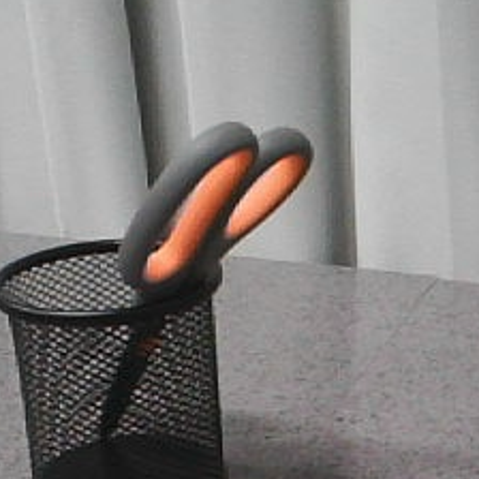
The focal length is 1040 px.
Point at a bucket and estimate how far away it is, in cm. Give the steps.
Location: (120, 396)
Opposite edges: (21, 391), (217, 384)
Size in the image = √((217 − 21)² + (391 − 384)²) = 196 px
Actual size ≈ 7.6 cm
Depth = focal length × actual size / size in the image = 1040 × 7.6 / 196 = 40.3 cm
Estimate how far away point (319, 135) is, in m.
0.717
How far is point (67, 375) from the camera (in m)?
0.386
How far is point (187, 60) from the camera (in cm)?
69.8
